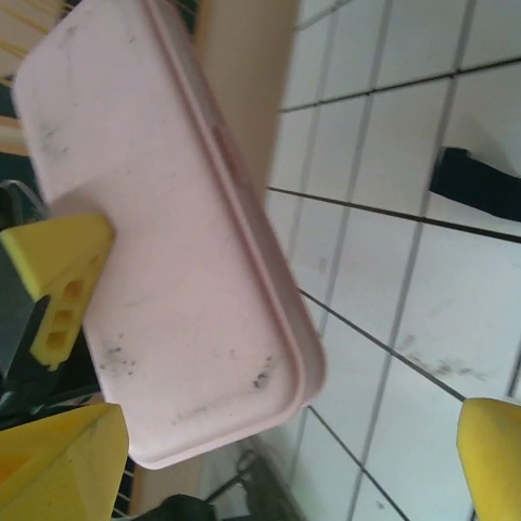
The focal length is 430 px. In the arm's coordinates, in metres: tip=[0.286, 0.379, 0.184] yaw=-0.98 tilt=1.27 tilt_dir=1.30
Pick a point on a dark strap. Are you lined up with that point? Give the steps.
Dark strap: pixel (499, 185)
Going straight down, the gripper lands: right of the image
Offset right in the image ≈ -0.052 m
Offset up in the image ≈ 0.124 m
Image right, in the arm's axes = (cos(yaw), sin(yaw)) = (cos(-0.98), sin(-0.98)) = (0.557, -0.830)
Image up, in the arm's axes = (-sin(yaw), cos(yaw)) = (0.830, 0.557)
Move = offset right × image right + offset up × image up = -0.052 × (0.557, -0.830) + 0.124 × (0.830, 0.557) = (0.074, 0.112) m
Target = tip + move = (0.286, 0.379) + (0.074, 0.112) = (0.360, 0.491) m
Length of the move = √(0.074² + 0.112²) = 0.134 m
Lined up (within 0.02 m)? 0.134 ≥ 0.02, so no
